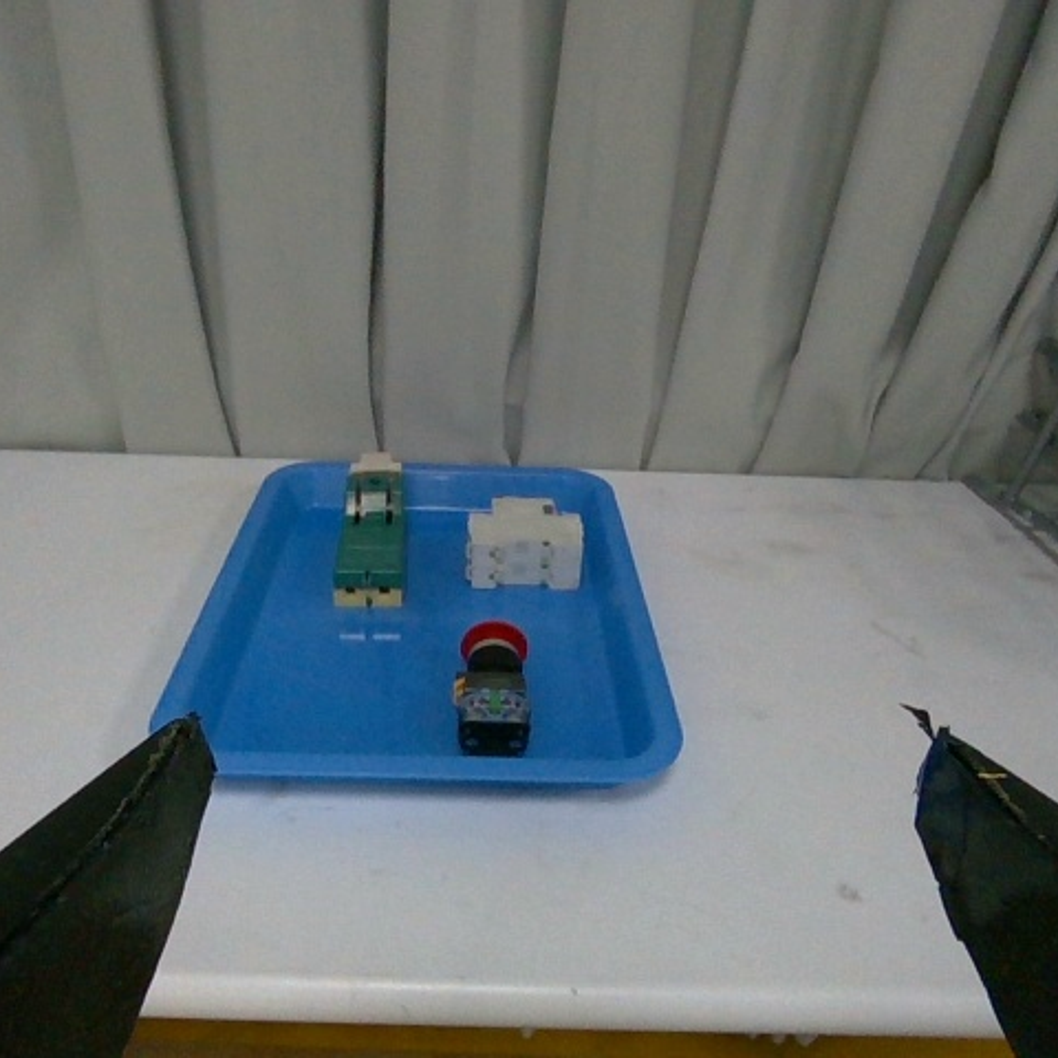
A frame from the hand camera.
Would you say the white boxy component is wider than 0.033 meters?
A. Yes B. No
A.
Which object has the greater depth, the white boxy component or the button?
A. the white boxy component B. the button
A.
Length of the straight line joining the green-and-cream switch block at pixel (369, 547) and the white boxy component at pixel (523, 543)?
A. 0.101 meters B. 0.150 meters
A.
Ranking the green-and-cream switch block and the blue tray by distance from the camera, which comes out farther?
A. the blue tray B. the green-and-cream switch block
B.
How wide does the hand have to open to take the green-and-cream switch block?
A. 0.042 meters B. 0.065 meters
A.
